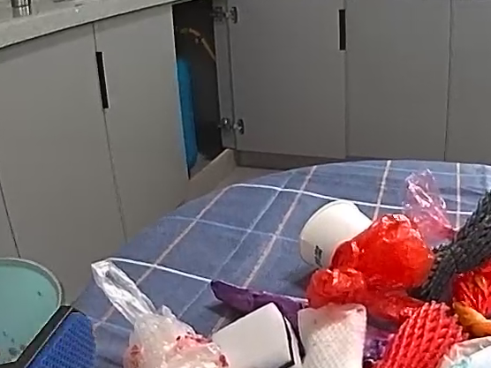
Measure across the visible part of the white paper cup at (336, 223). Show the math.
Real span ~ 6.5 cm
Opposite edges: (303, 257), (356, 205)
Span in pixels = sqrt((356 - 303)**2 + (257 - 205)**2) = 74 px
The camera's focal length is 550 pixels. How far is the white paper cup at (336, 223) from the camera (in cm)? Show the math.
Depth = focal length * real span / span in pixels = 550 * 6.5 / 74 = 48.3 cm
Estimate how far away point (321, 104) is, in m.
2.091
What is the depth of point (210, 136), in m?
2.257
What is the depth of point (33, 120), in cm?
110.6
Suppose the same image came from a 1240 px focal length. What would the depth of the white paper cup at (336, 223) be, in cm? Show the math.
Depth = focal length * real span / span in pixels = 1240 * 6.5 / 74 = 108.9 cm
